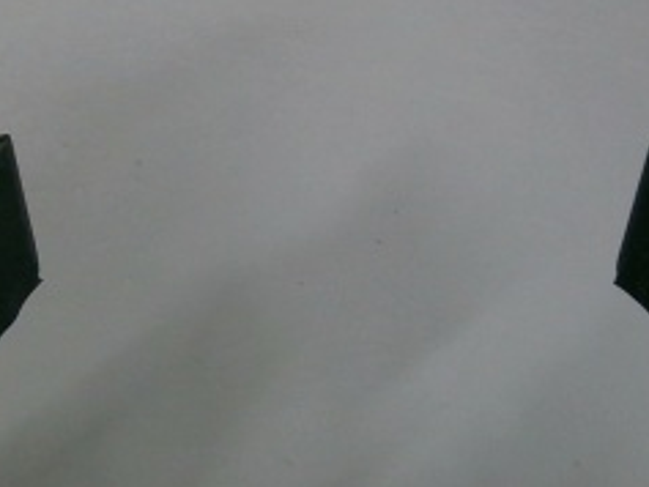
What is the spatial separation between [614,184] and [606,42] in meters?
0.055

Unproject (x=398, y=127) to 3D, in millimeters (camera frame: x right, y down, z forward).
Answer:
(21, -34, 174)

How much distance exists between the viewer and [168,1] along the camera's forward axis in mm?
178

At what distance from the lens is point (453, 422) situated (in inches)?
5.75

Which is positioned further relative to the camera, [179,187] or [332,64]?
[332,64]

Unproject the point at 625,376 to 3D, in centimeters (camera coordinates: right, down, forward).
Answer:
(7.7, 3.4, 15.7)

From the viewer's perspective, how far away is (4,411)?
131 millimetres

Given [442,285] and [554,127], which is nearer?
[442,285]

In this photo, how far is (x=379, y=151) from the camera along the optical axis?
17.0cm

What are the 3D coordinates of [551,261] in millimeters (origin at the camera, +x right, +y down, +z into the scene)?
(62, 5, 166)

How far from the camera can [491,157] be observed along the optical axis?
175 millimetres

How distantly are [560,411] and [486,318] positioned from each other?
28 mm

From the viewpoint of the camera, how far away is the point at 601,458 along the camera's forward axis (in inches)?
5.85

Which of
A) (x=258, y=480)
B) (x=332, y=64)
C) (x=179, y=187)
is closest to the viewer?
(x=258, y=480)

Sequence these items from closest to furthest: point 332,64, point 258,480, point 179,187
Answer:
point 258,480 < point 179,187 < point 332,64

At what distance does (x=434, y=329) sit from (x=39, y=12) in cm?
14.6

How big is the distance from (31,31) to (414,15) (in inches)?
4.66

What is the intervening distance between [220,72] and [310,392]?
3.71 inches

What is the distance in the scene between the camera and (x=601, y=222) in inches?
6.80

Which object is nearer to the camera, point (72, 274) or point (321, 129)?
point (72, 274)

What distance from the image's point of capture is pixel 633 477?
0.148m

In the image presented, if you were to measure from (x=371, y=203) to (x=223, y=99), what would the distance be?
5.2 cm

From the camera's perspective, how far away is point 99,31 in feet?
0.558
